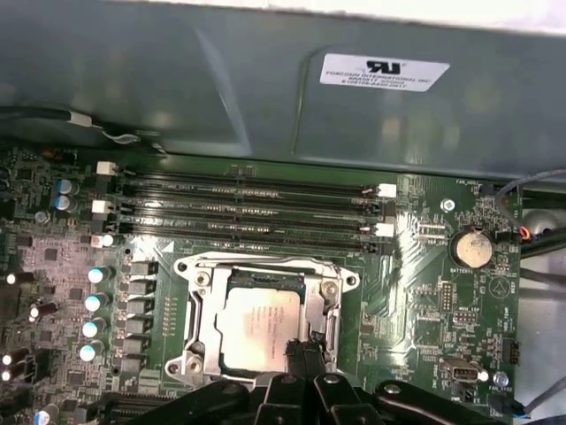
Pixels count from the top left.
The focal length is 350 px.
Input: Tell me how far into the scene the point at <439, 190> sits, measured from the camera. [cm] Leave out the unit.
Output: 20.2
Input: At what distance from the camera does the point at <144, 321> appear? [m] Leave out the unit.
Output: 0.191
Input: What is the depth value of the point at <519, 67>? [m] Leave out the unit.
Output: 0.084
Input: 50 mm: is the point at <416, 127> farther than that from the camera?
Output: Yes.
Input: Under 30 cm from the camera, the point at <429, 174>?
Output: Yes.
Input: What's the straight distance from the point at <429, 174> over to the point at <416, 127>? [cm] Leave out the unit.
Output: 8.1
